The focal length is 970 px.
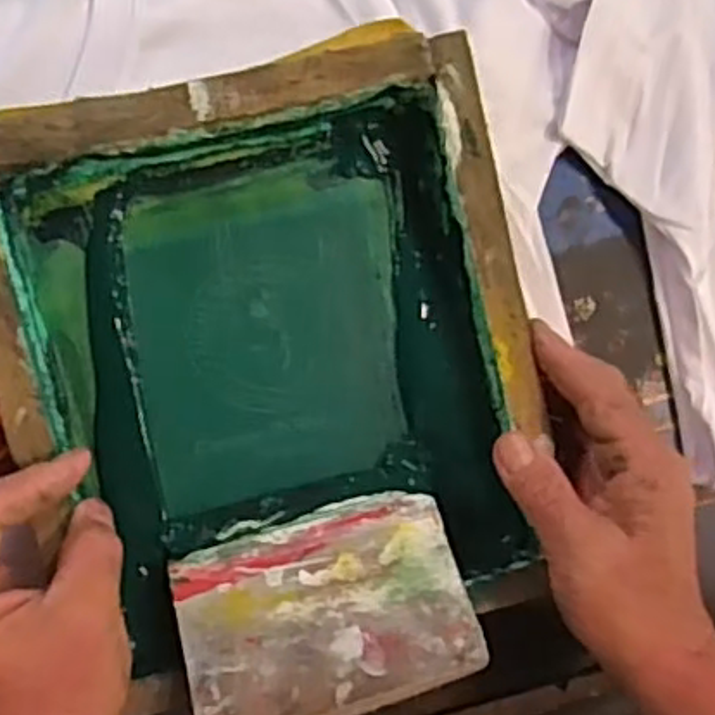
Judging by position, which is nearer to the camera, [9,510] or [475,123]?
[9,510]

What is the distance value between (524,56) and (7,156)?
25.8cm

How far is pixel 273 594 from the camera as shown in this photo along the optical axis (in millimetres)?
428

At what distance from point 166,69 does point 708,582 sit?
0.398 metres

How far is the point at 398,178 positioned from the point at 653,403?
188 millimetres

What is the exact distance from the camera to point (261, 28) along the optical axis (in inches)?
19.35

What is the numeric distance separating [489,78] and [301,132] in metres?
0.107

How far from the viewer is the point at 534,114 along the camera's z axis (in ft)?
1.654

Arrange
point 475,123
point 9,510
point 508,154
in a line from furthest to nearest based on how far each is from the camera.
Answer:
point 508,154 → point 475,123 → point 9,510

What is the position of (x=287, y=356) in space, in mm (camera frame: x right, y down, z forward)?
(-34, 0, 472)

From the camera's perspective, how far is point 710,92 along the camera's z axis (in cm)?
51.9

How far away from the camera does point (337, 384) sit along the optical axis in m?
0.474

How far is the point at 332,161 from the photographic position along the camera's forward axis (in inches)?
18.45

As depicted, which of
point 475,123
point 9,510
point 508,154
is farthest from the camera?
point 508,154

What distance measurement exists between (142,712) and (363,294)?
0.718 feet

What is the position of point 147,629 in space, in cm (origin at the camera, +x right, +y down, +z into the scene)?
(-9.9, 12.8, 45.0)

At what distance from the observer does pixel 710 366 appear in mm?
509

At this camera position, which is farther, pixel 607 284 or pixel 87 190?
pixel 607 284

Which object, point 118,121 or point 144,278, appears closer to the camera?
point 118,121

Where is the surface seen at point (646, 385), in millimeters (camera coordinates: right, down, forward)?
(158, 16, 524)

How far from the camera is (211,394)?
1.531ft

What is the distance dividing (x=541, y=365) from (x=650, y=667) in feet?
0.464

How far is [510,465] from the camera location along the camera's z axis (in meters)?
0.419
